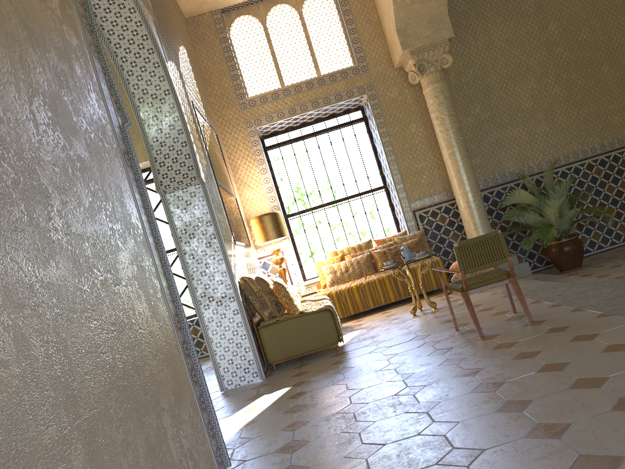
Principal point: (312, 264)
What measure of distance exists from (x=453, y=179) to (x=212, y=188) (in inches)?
237

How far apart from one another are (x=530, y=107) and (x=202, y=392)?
38.1 ft

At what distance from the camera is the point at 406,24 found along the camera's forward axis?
39.2 ft

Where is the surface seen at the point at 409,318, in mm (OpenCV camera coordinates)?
(1749, 965, 9711)

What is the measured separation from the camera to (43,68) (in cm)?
332

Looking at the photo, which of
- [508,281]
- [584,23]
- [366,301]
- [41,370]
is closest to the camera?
[41,370]

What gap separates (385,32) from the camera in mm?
12905

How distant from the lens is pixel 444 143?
12311 millimetres

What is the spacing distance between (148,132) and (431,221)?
24.3 ft

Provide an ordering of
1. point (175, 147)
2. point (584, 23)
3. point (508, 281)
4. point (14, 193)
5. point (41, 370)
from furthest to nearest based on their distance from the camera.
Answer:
1. point (584, 23)
2. point (175, 147)
3. point (508, 281)
4. point (14, 193)
5. point (41, 370)

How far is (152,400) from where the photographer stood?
3.46 metres

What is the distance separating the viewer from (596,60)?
13.1 metres

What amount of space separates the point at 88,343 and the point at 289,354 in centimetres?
586

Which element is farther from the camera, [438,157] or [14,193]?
[438,157]

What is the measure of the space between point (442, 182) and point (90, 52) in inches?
396

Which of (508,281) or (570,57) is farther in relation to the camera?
(570,57)

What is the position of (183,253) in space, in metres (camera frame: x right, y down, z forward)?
(-1.94, -0.16, 8.11)

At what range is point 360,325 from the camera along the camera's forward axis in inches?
419

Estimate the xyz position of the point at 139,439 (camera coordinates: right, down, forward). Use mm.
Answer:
(-983, 996, 3071)

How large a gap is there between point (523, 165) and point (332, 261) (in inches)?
206

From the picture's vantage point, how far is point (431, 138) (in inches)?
516

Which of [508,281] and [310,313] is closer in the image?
[508,281]

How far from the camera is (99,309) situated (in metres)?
3.06
